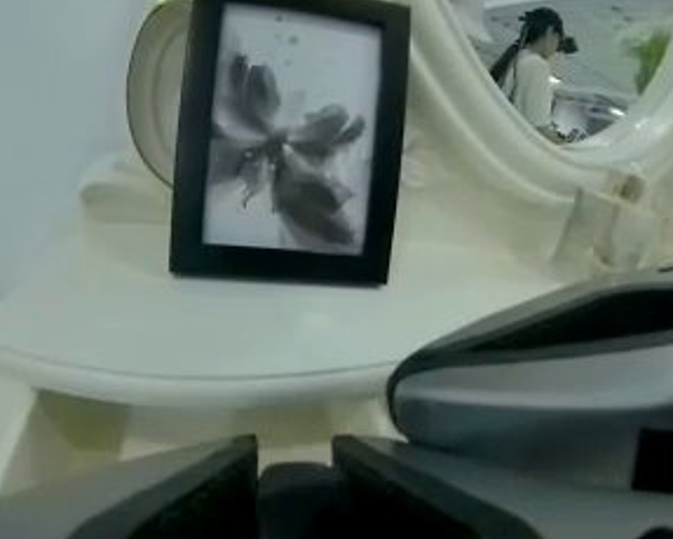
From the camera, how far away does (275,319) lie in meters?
0.16

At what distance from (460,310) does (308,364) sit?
10.2 cm

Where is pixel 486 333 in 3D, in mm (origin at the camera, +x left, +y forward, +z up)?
(-45, 104, -19)

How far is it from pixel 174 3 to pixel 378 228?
166mm

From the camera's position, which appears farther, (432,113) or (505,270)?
(505,270)

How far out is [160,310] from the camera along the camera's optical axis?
14.3cm

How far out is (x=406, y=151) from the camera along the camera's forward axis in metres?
0.24

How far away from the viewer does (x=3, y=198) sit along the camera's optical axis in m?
0.21

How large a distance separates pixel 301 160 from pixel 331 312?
0.256 feet

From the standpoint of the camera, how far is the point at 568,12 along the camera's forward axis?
283.7cm

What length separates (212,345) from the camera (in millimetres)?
132

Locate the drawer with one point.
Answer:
[109, 427]

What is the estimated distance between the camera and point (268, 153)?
169 mm

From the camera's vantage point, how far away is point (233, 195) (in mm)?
167

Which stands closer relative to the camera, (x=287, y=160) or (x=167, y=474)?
(x=167, y=474)

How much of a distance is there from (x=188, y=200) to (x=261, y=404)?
0.10 metres

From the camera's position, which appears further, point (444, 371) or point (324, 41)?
point (324, 41)

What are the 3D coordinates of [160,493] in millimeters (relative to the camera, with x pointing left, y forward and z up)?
(34, 59, -45)
